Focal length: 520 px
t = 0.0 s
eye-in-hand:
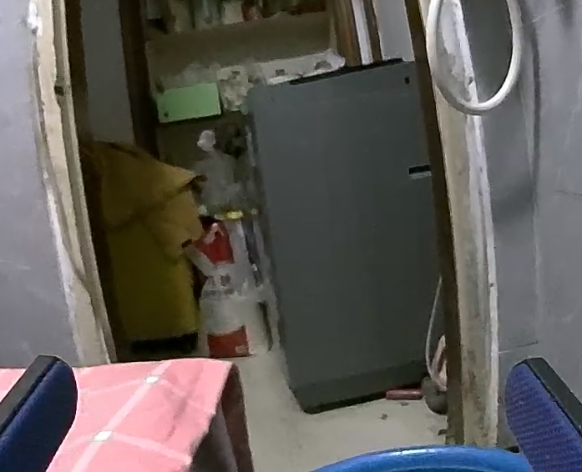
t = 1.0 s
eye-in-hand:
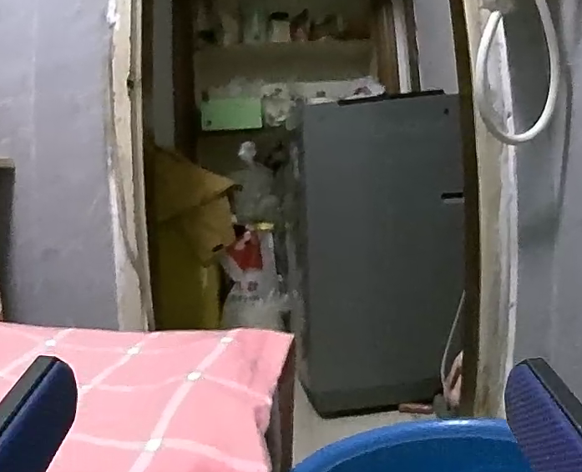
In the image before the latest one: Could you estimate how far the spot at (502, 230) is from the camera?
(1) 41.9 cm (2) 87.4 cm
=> 2
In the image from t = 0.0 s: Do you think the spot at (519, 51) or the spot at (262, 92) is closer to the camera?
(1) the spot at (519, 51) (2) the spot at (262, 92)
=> 1
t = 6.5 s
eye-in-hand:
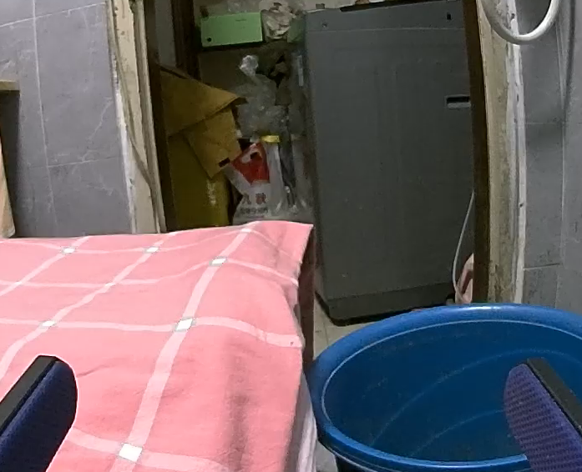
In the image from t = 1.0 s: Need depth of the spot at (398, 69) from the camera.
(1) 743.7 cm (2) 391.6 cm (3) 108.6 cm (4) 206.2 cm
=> 4
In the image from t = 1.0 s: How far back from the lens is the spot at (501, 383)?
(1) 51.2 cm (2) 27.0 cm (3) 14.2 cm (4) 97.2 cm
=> 4
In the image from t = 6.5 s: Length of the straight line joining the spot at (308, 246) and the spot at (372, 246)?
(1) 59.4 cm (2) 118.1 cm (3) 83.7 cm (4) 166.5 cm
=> 3
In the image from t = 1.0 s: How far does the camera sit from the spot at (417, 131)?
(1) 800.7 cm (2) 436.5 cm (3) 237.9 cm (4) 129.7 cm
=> 4
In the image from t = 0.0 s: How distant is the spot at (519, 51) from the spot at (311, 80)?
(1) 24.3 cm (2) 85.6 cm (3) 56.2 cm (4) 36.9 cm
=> 3
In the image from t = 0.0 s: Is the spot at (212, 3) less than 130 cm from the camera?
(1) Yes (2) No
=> 2
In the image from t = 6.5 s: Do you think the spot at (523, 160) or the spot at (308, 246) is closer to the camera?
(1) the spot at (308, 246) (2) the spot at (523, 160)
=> 1
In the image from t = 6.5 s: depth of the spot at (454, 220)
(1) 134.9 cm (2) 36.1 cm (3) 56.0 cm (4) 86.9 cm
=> 1
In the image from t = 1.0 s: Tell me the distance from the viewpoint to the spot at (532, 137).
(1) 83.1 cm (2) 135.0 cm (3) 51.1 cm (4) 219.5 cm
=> 1
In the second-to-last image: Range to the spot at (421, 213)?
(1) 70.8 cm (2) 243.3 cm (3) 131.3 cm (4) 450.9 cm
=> 3
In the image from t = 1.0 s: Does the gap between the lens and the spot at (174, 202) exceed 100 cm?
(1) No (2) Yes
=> 2
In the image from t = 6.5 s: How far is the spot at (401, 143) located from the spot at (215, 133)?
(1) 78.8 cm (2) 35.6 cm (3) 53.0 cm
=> 1
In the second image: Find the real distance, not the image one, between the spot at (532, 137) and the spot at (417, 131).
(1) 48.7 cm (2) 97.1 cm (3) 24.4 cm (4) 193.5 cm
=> 1
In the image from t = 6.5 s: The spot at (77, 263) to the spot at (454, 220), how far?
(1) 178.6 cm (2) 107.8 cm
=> 2
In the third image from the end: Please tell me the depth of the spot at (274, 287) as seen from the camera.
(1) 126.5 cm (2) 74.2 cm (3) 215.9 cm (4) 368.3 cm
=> 1
